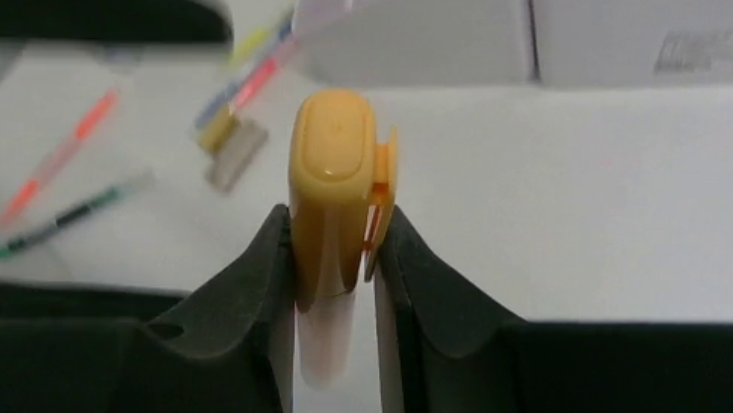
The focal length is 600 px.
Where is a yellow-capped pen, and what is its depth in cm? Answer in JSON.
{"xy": [342, 171], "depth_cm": 9.4}
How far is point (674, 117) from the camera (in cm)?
34.4
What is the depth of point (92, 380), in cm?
3.2
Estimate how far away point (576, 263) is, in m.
0.325
